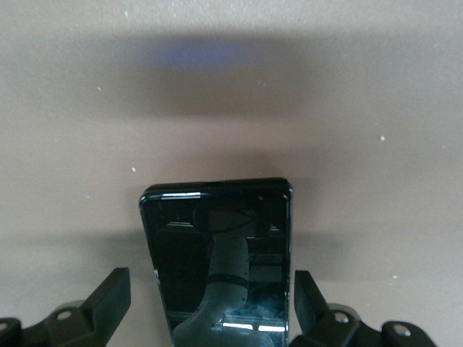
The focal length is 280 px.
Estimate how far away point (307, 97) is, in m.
0.118
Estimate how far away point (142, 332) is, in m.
0.184
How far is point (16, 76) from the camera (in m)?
0.115
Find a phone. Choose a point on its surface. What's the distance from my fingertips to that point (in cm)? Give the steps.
Where the fingertips would meet: at (214, 276), depth ≈ 16.4 cm
Phone: at (219, 235), depth ≈ 13.6 cm
Forward = object depth - fingertip depth = 13.6 - 16.4 = -2.8 cm
Right of the fingertips ≈ 0.4 cm
Down from the fingertips ≈ -3.0 cm
Straight-line distance = sqrt(forward^2 + right^2 + down^2) = sqrt((-2.8)^2 + 0.4^2 + (-3.0)^2) = 4.1 cm
